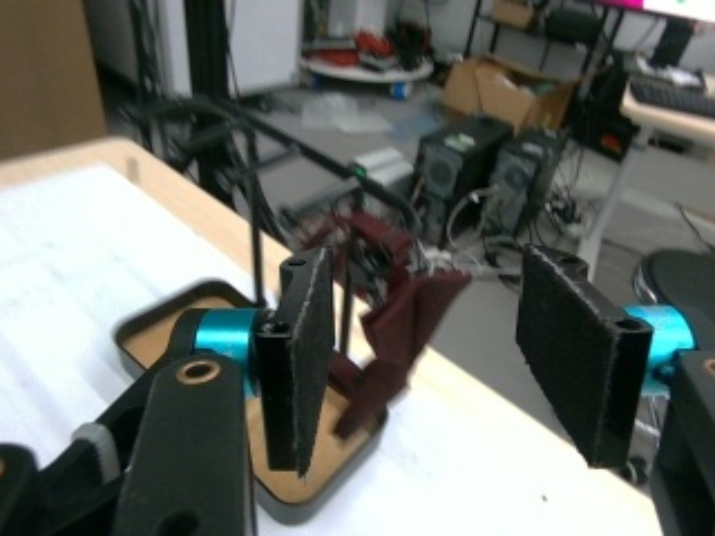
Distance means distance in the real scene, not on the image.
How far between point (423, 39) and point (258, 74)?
112.2cm

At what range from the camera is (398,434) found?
35.2 centimetres

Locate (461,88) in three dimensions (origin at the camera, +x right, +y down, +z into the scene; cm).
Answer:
(53.5, -92.5, 247.1)

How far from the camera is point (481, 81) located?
93.05 inches

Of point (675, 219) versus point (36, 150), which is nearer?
point (36, 150)

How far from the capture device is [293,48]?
2.521 m

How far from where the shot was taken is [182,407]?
0.061 m

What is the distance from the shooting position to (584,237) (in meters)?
1.681

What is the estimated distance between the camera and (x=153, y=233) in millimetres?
507

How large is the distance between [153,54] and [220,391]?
139.2 cm

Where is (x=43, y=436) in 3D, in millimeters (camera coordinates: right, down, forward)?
(-205, 110, 324)

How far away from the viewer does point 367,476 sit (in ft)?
1.067

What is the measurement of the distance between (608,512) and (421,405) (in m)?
0.147

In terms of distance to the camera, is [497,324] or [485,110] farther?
[485,110]

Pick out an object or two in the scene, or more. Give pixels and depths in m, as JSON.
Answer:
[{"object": "dark red cloth", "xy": [396, 336], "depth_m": 0.207}, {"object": "tray", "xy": [155, 324], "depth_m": 0.391}]

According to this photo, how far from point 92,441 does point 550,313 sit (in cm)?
7.6

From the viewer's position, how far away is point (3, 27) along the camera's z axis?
1.553 m
